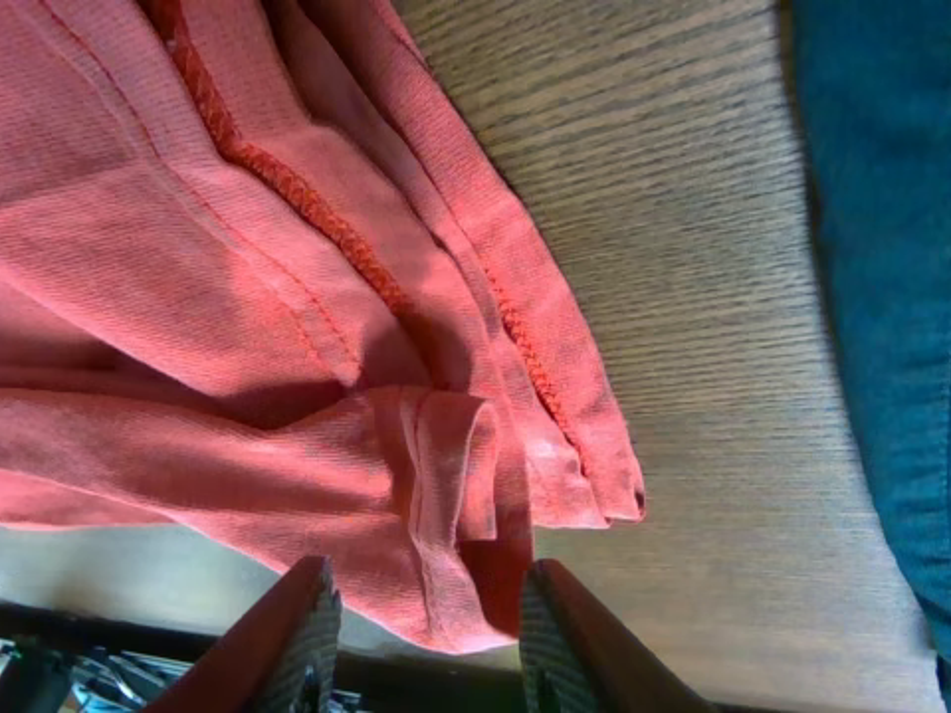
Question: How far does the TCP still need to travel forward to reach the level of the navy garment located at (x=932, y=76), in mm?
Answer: 10 mm.

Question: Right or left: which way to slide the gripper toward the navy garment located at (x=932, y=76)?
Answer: Right.

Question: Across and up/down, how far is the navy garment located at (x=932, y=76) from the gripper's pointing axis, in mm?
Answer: Right 59 mm and up 70 mm.

